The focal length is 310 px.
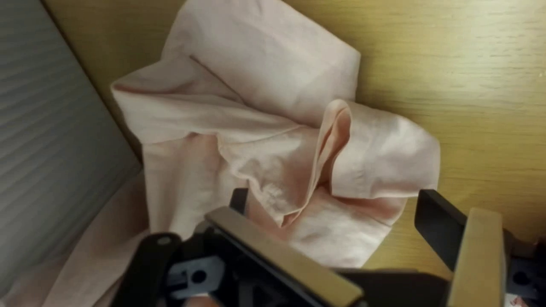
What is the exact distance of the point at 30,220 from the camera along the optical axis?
0.538 ft

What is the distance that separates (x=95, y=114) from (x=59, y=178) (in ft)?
0.19

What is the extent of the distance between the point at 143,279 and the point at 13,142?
14.1 cm

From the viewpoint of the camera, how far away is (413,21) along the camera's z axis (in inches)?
6.93

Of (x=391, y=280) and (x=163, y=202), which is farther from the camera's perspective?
(x=163, y=202)

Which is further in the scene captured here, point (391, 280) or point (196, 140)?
point (196, 140)

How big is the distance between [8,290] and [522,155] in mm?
303

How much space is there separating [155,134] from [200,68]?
0.165 ft

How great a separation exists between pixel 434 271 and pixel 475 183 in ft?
0.32

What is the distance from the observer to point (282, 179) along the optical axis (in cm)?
19.3

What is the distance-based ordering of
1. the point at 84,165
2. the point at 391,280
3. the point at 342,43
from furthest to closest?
1. the point at 84,165
2. the point at 342,43
3. the point at 391,280

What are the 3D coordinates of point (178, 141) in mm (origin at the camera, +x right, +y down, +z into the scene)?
(-61, -9, 199)

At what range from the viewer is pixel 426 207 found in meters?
0.15

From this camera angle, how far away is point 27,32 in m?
0.19

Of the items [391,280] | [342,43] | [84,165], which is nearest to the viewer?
[391,280]

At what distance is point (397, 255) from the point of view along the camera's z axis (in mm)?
276

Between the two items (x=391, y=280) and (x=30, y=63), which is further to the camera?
(x=30, y=63)

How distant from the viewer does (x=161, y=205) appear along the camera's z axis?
194mm

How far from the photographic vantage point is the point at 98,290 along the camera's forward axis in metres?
0.15

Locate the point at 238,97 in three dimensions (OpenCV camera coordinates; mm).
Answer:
(-24, -38, 205)

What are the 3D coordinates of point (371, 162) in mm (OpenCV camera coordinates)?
(59, 4, 189)

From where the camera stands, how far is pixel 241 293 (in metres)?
0.10

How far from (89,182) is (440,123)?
234 millimetres
